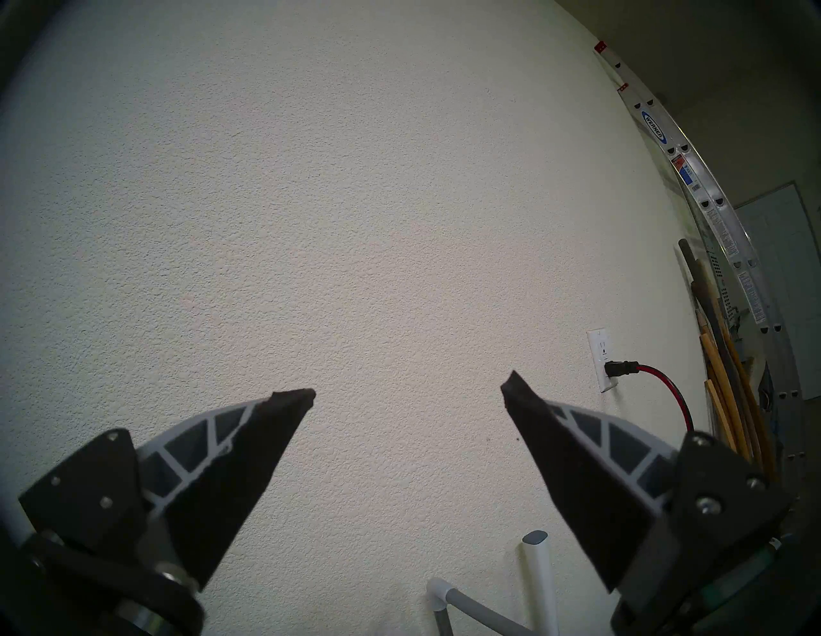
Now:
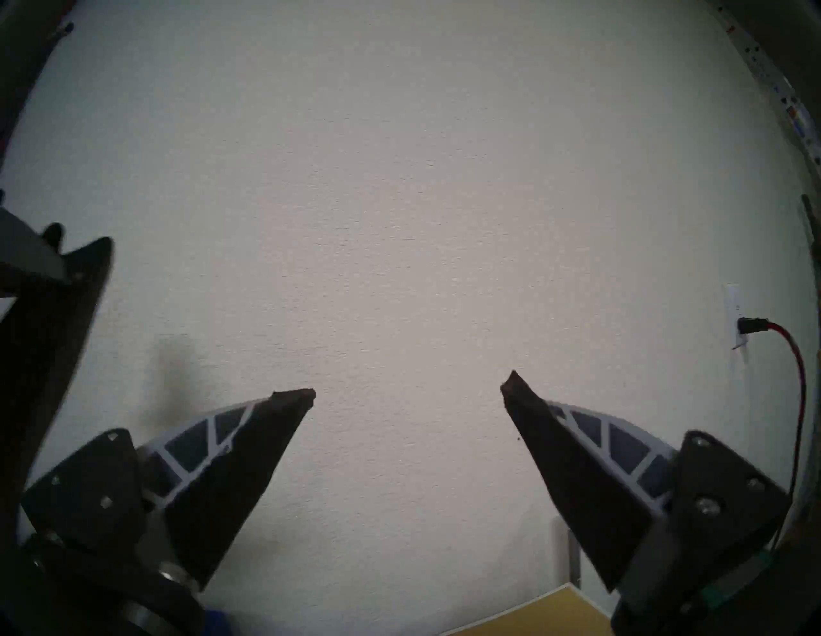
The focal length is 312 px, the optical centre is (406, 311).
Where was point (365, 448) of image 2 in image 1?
hidden
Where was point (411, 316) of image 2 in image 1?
[237, 381]
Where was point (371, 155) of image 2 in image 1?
[205, 194]
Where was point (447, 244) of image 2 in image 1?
[287, 297]
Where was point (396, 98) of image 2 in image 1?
[245, 136]
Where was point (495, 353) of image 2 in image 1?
[342, 419]
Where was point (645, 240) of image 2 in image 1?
[504, 293]
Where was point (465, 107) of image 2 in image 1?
[321, 153]
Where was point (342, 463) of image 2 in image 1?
hidden
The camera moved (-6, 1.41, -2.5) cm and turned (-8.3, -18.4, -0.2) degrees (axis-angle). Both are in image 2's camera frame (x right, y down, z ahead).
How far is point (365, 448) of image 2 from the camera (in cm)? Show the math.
Same point in image 1: hidden, so can't triangulate
Depth by eye ≈ 29.2 cm
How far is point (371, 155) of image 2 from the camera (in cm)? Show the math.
Same point in image 1: (205, 194)
Lens distortion: too large to triangulate
Depth by eye ≈ 33.1 cm
